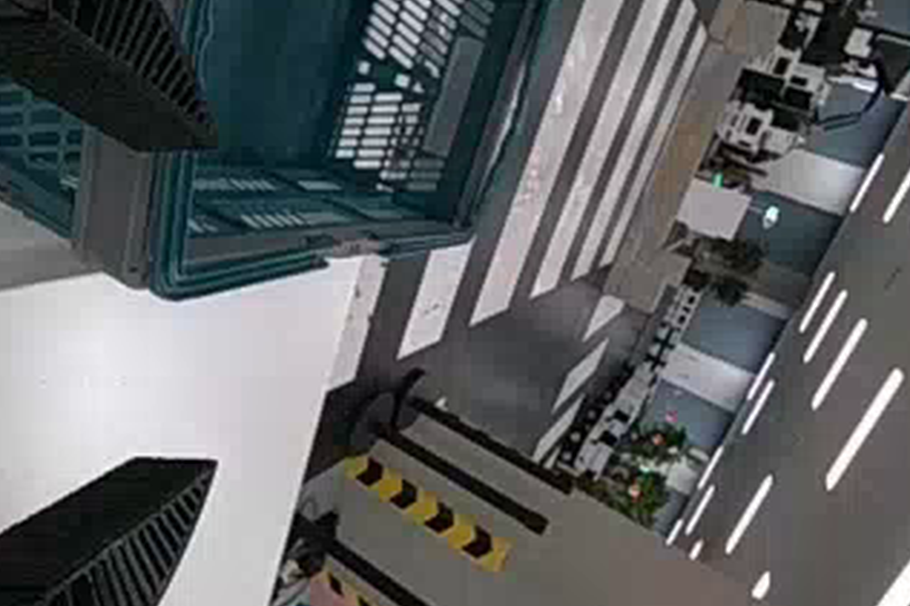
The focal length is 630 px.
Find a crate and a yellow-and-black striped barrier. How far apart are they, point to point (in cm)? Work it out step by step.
Crate: pixel (366, 56), depth ≈ 49.2 cm
Yellow-and-black striped barrier: pixel (420, 506), depth ≈ 266.5 cm
Offset in the image plane ≈ 106.5 cm
Depth offset = 266.5 − 49.2 = 217.3 cm
Total distance = √(offset in the image plane² + depth offset²) = √(106.5² + 217.3²) = 242.0 cm
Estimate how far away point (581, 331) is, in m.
6.583
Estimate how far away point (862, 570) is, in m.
4.195
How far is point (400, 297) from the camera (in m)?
2.536
